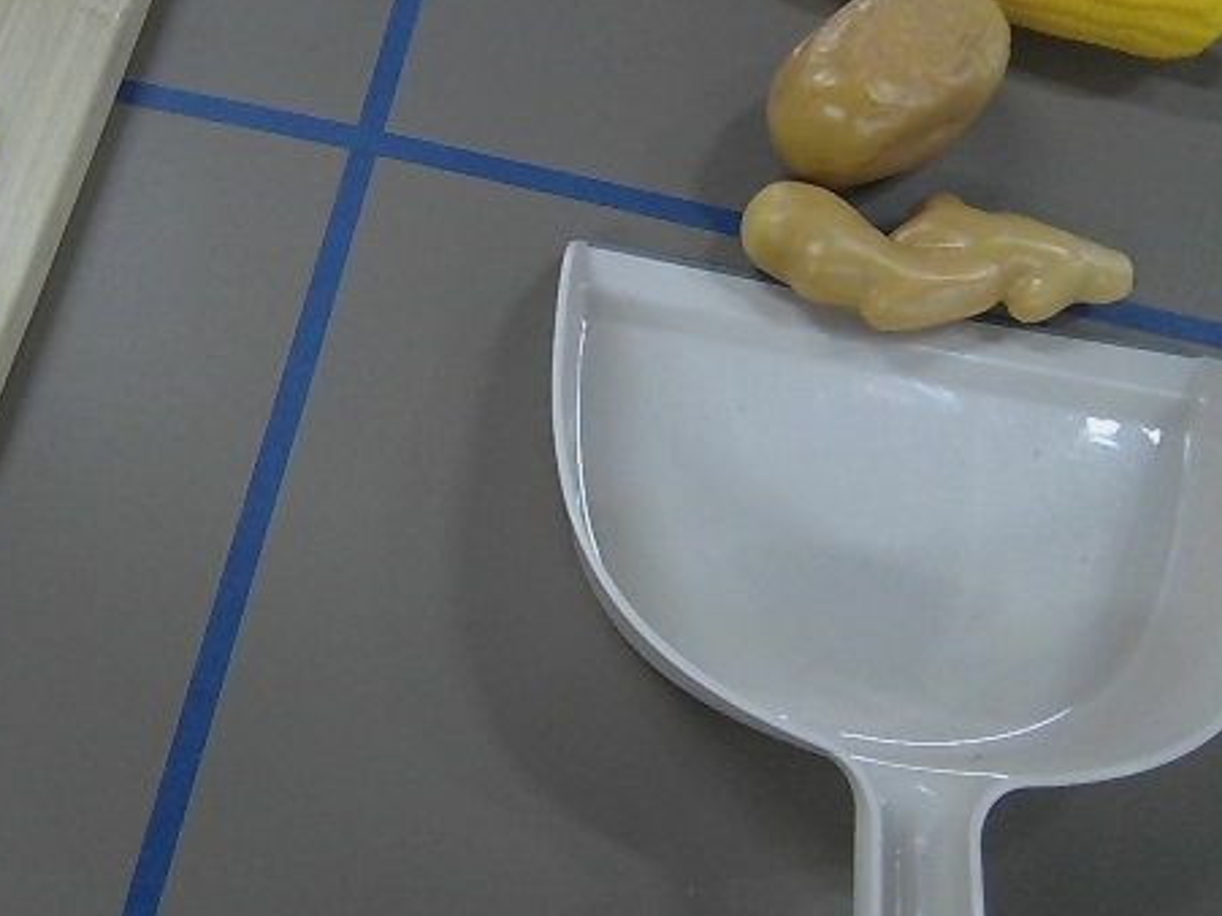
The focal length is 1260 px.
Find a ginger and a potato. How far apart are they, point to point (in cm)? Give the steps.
Ginger: pixel (960, 258), depth ≈ 41.9 cm
Potato: pixel (906, 66), depth ≈ 41.3 cm
Offset in the image plane ≈ 6.5 cm
Depth offset = 41.9 − 41.3 = 0.6 cm
Straight-line distance = √(offset in the image plane² + depth offset²) = √(6.5² + 0.6²) = 6.5 cm
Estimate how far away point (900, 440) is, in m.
0.426
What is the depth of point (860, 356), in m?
0.433
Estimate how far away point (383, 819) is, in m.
0.386
